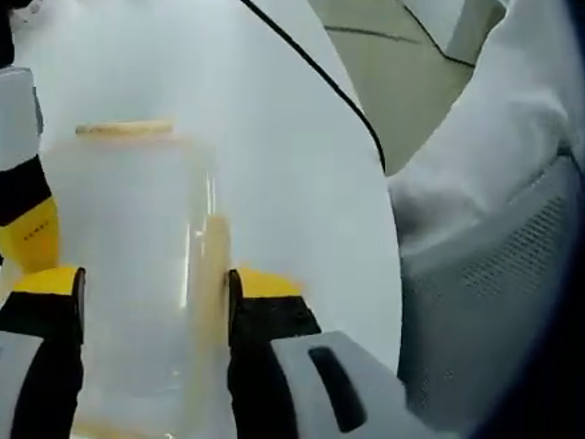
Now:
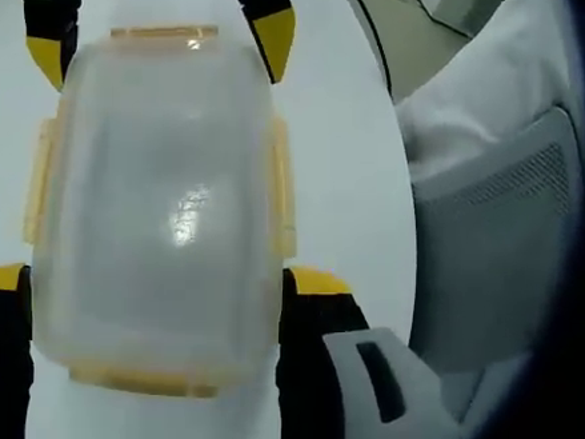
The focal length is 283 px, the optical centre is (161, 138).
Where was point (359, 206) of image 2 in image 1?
[336, 292]
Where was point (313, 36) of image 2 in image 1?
[304, 114]
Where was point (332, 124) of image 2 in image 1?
[314, 210]
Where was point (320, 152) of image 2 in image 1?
[298, 240]
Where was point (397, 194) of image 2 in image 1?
[383, 275]
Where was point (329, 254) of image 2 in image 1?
hidden
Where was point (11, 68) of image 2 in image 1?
hidden
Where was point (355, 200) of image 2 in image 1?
[332, 287]
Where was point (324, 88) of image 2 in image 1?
[310, 171]
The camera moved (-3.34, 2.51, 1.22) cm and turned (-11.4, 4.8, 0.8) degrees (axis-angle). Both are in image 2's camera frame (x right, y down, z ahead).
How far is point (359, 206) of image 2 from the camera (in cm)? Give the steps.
Match in image 1: (336, 292)
Lens distortion: too large to triangulate
Depth ≈ 16.6 cm
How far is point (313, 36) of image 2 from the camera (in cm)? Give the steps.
Match in image 1: (304, 114)
Lens distortion: too large to triangulate
Depth ≈ 23.3 cm
